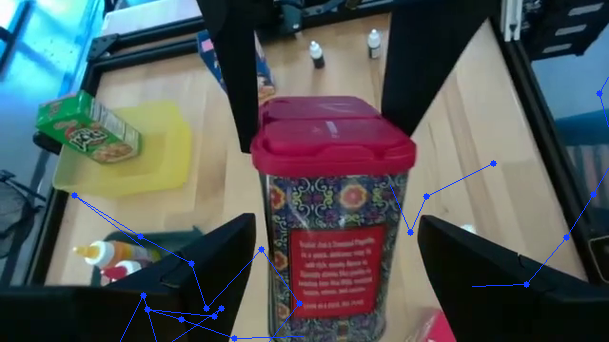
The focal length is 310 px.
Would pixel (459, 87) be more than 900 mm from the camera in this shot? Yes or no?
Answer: No.
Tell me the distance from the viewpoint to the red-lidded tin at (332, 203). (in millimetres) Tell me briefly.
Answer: Depth: 86 mm.
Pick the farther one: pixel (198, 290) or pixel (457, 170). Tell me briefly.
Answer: Looks like pixel (457, 170).
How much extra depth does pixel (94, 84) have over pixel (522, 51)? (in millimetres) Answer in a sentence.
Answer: That's about 167 mm.
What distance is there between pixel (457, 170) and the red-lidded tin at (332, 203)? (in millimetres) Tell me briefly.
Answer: Roughly 361 mm.
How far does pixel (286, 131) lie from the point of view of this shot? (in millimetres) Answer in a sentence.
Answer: I'd say 90 mm.
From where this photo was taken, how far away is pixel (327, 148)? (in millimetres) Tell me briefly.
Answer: 82 mm or so.
